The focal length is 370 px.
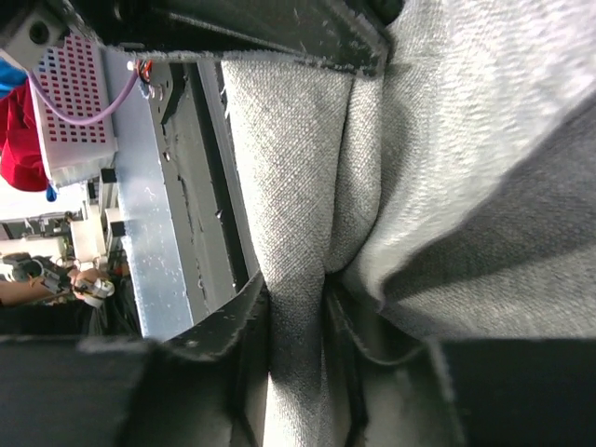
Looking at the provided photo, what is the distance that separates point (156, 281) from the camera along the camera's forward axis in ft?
1.564

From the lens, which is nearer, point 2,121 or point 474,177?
point 474,177

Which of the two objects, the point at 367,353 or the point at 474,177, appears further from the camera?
the point at 474,177

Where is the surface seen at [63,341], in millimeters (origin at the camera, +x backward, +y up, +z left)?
(-34, -11, 23)

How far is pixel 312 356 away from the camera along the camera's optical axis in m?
0.123

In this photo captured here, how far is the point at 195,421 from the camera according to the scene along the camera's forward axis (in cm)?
5.4

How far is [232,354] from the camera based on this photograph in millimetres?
66

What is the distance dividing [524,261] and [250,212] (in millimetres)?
78

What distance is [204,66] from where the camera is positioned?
252 millimetres

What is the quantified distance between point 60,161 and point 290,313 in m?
0.582

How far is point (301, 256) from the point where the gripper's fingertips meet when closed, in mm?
36

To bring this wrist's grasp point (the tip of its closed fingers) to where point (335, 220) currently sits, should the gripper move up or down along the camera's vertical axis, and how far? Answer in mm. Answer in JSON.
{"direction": "up", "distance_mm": 22}

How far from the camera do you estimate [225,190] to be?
0.843 feet

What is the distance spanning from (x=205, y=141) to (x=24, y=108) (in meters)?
0.445

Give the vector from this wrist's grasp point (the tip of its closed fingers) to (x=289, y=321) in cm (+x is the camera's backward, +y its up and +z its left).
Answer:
(3.1, -1.1, 0.2)

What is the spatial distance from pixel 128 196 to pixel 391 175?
0.569 metres

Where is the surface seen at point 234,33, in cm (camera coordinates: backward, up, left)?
(-9.7, 5.2, 1.8)

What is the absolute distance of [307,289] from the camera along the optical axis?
118 mm

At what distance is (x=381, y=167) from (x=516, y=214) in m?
0.043

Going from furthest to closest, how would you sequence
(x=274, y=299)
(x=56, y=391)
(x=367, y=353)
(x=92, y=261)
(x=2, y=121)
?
(x=92, y=261) > (x=2, y=121) > (x=274, y=299) > (x=367, y=353) > (x=56, y=391)

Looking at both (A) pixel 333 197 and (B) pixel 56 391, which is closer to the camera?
(B) pixel 56 391

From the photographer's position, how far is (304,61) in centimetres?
10.4

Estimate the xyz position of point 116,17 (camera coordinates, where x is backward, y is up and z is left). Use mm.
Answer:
(-92, 54, 47)

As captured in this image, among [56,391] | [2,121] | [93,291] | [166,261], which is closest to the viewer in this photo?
[56,391]

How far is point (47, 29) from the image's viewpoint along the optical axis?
0.303ft

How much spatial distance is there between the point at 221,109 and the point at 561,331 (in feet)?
0.711

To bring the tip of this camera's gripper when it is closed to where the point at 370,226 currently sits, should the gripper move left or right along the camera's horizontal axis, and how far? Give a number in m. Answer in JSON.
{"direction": "right", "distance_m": 0.025}
